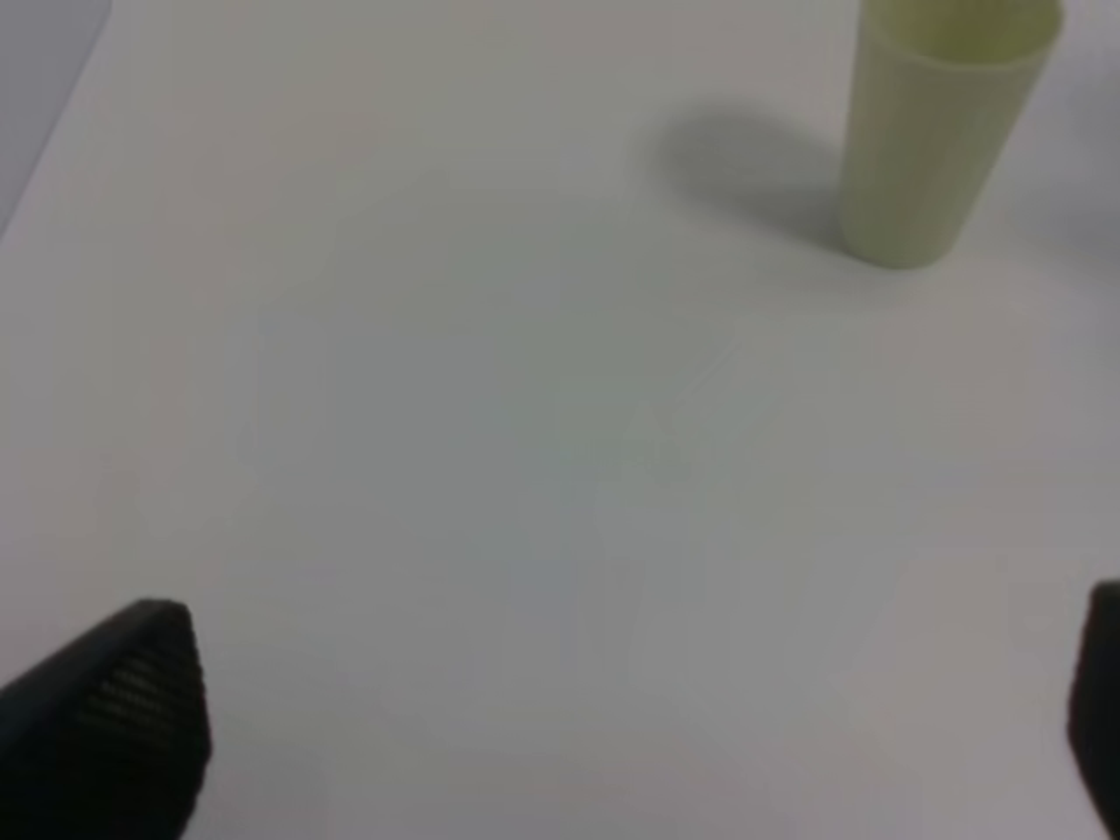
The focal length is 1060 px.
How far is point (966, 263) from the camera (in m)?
0.464
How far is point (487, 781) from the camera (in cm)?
32.9
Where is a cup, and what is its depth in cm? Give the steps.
Position in the image: (947, 69)
Edges: (848, 118), (1006, 137)
Size in the image = √((1006 - 848)² + (137 - 118)²) = 159 px
Real size ≈ 5.8 cm
Distance from the camera = focal length · real size / size in the image = 1060 · 5.8 / 159 = 38.7 cm
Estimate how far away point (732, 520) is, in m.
0.387
